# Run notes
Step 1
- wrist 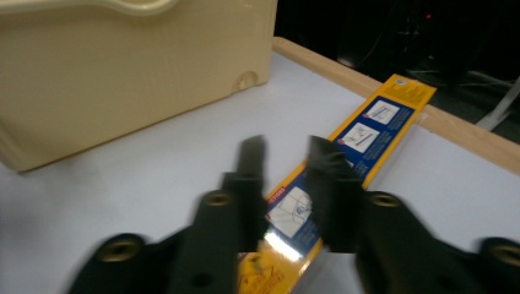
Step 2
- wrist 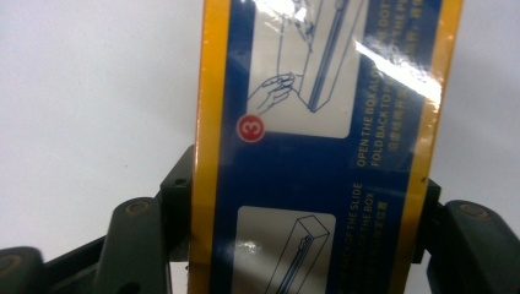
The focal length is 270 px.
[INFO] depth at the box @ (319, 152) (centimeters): 6.6
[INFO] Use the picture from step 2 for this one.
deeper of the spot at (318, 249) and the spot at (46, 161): spot at (46, 161)
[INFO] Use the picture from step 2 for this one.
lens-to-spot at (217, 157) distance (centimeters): 6.9
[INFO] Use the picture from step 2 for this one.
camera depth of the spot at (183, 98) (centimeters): 11.5
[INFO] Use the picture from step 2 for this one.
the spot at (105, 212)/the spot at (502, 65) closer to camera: spot at (502, 65)
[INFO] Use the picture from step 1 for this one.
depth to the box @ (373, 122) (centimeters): 26.4
